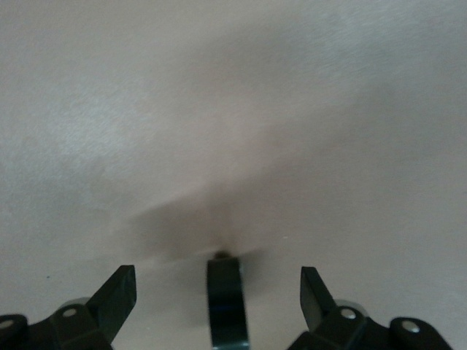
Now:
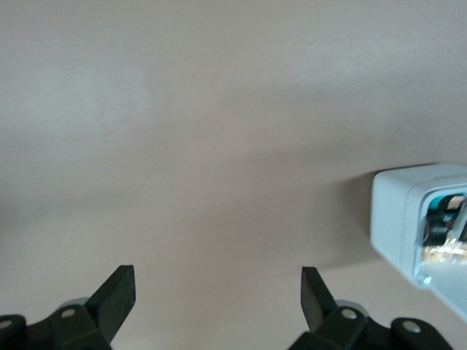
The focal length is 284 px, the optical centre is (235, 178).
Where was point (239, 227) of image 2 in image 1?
hidden
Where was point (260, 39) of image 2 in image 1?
out of view
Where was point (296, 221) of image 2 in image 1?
[453, 298]
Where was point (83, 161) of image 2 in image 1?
out of view
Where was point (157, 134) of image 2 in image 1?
[74, 188]
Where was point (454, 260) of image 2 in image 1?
out of view
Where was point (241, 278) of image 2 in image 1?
out of view
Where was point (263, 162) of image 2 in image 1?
[349, 187]
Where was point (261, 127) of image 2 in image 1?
[328, 101]
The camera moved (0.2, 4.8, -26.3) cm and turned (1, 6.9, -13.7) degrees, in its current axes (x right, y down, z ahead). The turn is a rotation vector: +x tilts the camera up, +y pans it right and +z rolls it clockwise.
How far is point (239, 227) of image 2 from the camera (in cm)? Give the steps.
In image 1: hidden, so can't triangulate
Estimated depth ≈ 46.9 cm
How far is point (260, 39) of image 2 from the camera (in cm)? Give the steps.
In image 1: out of view, so can't triangulate
Estimated depth ≈ 39.4 cm
